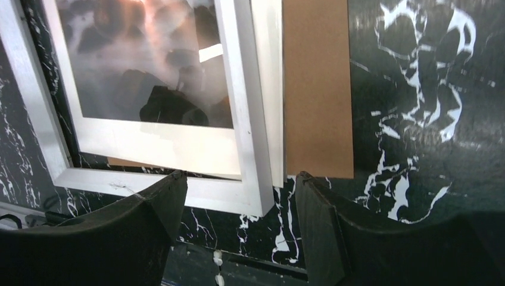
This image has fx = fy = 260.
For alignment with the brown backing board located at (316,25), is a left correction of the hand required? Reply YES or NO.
NO.
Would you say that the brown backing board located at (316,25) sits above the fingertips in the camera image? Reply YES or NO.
YES.
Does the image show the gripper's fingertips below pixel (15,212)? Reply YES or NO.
NO.
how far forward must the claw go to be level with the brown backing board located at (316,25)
9.8 cm more.
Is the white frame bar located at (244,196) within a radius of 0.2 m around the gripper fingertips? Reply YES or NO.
YES.
